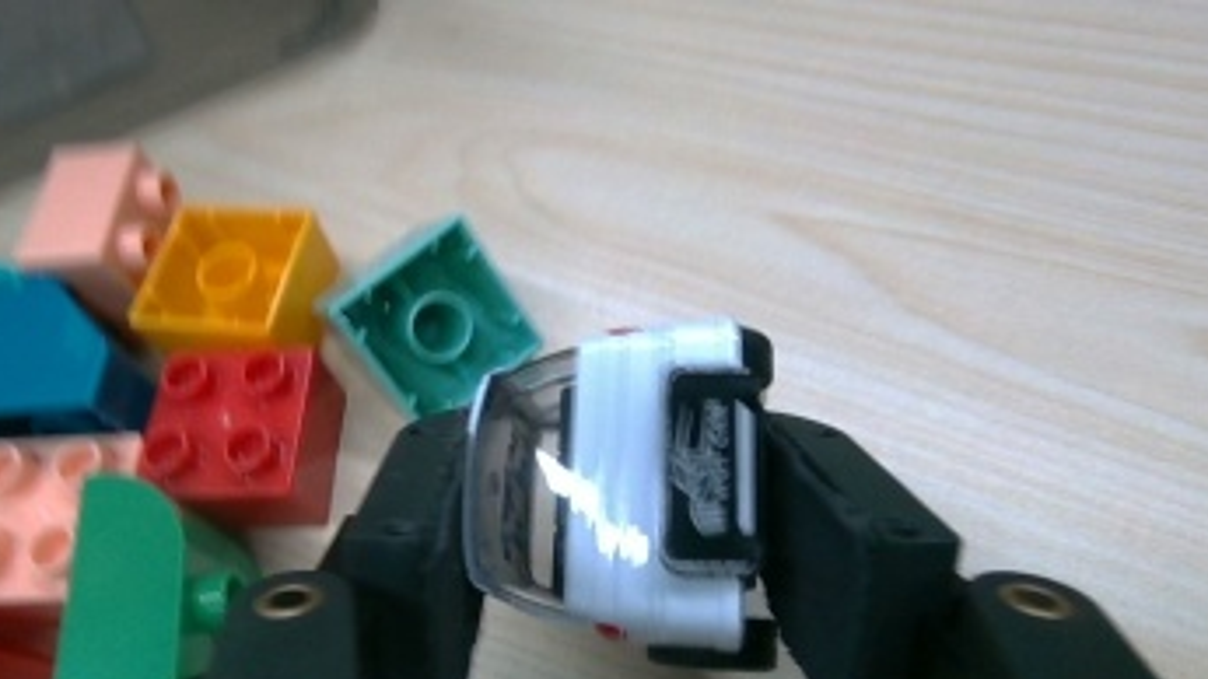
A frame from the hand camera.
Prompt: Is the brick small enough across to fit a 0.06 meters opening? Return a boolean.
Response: True

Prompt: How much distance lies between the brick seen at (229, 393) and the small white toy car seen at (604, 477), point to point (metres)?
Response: 0.093 meters.

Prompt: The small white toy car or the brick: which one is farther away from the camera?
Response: The brick.

